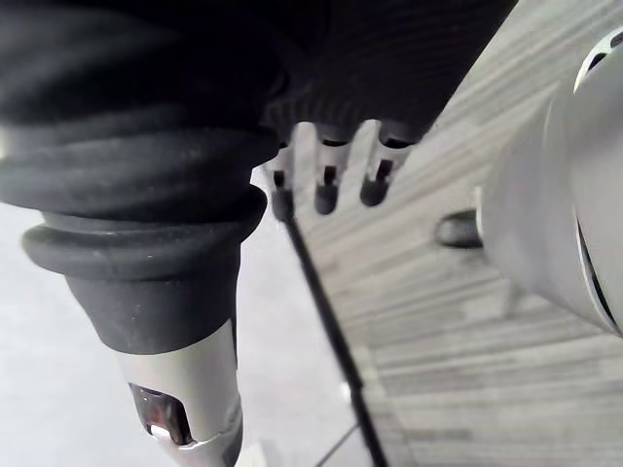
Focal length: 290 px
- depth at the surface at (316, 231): 77.1 centimetres.
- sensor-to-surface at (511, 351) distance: 51.4 centimetres.
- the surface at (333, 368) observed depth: 69.3 centimetres.
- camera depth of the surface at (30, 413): 32.2 centimetres.
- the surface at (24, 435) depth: 31.1 centimetres.
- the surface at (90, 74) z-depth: 3.9 centimetres.
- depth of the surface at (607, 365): 43.2 centimetres.
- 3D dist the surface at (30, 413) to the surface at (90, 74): 45.1 centimetres.
